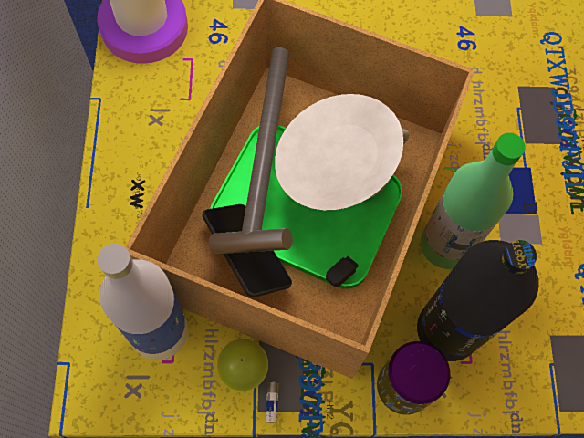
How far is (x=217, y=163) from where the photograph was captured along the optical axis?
3.492ft

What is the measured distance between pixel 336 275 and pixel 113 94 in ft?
1.441

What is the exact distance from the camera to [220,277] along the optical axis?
3.281ft

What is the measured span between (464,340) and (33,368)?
2.893ft

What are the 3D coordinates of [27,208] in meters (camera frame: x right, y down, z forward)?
(-0.481, -0.019, 1.345)

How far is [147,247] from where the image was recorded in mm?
897

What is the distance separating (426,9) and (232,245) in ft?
1.780

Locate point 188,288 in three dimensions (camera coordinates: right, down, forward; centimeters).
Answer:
(-12.3, 8.3, 86.7)

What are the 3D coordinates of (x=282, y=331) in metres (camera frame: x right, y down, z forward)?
(-0.011, 0.135, 0.872)

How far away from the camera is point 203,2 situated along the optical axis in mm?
1174

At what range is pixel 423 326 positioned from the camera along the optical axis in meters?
0.940

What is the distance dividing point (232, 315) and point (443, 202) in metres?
0.295

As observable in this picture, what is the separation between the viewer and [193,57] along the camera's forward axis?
1.134m

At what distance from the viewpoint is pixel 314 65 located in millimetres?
1069

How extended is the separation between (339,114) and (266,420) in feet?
1.334

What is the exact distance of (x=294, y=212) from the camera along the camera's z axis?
1.036 metres

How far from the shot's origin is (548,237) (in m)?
1.038
